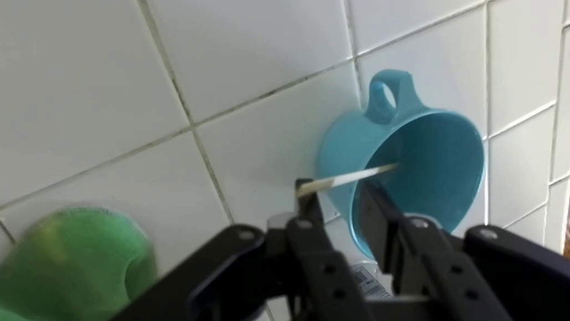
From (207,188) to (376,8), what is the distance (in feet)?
0.501

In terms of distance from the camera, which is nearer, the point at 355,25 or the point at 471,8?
the point at 355,25

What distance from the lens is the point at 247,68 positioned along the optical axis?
9.11 inches

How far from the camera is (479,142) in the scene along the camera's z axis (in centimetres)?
24.2

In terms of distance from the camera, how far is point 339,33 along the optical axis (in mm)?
248

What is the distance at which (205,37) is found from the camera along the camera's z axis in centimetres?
21.5

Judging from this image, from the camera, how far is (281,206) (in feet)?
0.916

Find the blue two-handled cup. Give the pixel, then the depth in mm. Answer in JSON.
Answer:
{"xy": [345, 145], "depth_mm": 242}

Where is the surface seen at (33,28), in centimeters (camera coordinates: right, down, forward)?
(-11.5, -6.0, 18.1)

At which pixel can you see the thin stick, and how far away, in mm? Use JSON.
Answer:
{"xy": [352, 178], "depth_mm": 220}

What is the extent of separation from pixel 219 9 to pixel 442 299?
0.588 ft

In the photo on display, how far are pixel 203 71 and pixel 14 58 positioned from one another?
89 mm

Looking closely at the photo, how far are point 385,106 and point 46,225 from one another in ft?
0.624

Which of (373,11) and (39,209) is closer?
(39,209)

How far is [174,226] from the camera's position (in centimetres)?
24.9

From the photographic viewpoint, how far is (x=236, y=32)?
0.725ft

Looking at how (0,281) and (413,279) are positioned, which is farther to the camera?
(0,281)

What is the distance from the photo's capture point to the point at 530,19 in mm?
313

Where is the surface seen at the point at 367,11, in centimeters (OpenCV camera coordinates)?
(5.1, -9.1, 25.1)
